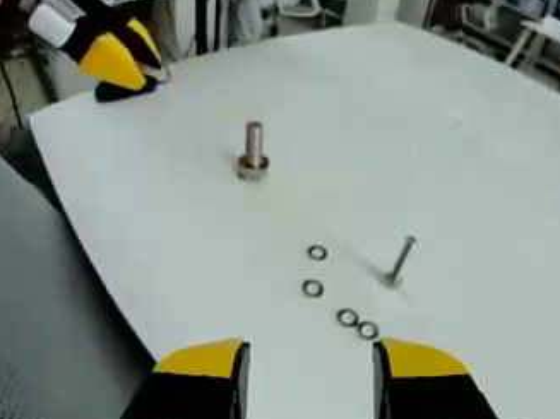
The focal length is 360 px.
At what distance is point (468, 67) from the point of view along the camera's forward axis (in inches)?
32.35

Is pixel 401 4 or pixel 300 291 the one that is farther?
pixel 401 4

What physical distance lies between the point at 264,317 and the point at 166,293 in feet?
0.283

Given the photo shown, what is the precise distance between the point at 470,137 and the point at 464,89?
0.240 m

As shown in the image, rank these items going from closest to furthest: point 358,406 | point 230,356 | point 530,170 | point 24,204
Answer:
1. point 230,356
2. point 358,406
3. point 24,204
4. point 530,170

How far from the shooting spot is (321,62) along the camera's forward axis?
71.5 centimetres

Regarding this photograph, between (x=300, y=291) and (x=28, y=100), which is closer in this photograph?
(x=300, y=291)

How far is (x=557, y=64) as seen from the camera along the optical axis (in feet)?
10.117

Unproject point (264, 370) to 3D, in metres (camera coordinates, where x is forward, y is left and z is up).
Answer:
(0.254, 0.012, -0.122)

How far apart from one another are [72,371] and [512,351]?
368mm

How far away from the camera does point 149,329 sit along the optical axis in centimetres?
27.1

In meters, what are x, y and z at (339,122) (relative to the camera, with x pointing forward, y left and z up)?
(0.526, -0.090, 0.130)

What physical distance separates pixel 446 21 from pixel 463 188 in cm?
420.9

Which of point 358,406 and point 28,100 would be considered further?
point 28,100

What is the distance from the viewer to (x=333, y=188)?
0.411 meters

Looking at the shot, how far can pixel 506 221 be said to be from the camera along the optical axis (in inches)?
15.30

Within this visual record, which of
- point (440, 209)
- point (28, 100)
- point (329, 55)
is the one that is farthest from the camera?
point (28, 100)

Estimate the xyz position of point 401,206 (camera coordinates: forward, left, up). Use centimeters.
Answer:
(39.8, -13.9, 0.3)

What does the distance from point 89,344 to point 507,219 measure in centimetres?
47.2

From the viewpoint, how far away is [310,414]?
0.229 metres

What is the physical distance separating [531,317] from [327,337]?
211 mm

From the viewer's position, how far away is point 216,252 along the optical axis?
33.5cm

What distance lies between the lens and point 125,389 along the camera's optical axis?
240 millimetres
